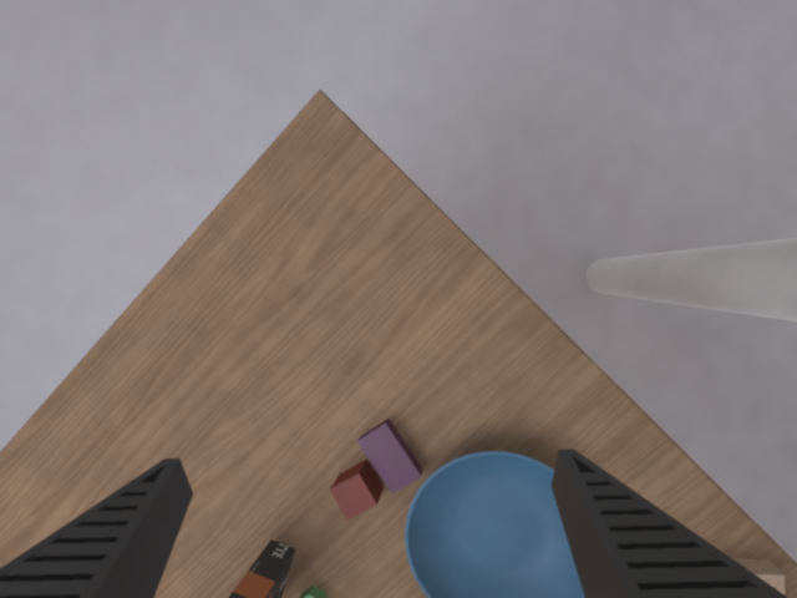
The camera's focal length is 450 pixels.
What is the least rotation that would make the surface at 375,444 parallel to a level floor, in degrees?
0
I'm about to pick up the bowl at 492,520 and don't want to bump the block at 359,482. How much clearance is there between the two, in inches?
1.1
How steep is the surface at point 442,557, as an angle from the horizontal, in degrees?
33
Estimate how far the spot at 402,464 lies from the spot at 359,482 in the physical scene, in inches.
1.7
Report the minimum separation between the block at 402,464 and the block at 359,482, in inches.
0.3
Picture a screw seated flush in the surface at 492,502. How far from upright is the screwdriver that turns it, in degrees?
0
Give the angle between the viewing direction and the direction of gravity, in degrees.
9
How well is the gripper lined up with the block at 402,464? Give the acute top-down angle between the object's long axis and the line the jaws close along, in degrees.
57
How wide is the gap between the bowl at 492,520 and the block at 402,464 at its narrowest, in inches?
0.4
